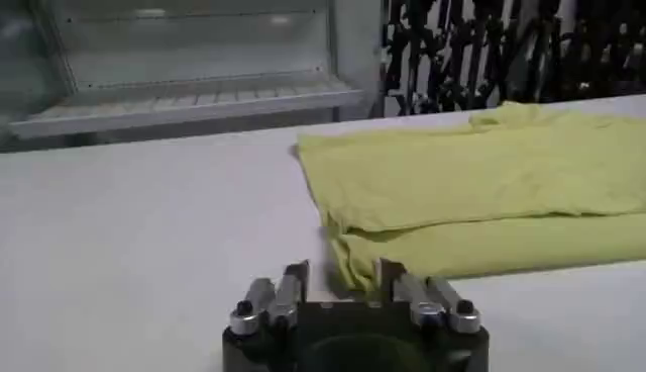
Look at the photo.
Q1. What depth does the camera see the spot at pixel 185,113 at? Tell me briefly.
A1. The depth is 89.3 cm.

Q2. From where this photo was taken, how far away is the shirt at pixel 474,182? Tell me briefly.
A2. It's about 34.0 cm away.

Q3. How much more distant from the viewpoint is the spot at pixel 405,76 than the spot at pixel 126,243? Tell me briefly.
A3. Close to 87.3 cm.

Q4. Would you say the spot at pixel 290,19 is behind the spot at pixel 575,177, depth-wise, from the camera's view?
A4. yes

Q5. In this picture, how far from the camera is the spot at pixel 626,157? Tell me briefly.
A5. The spot at pixel 626,157 sits about 38.6 cm away.

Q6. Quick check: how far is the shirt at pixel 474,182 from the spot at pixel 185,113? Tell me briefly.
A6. roughly 79.0 cm

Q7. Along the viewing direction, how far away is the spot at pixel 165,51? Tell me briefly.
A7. I'd estimate 114.3 cm.

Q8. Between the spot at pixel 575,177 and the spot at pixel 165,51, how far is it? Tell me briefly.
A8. Close to 123.0 cm.

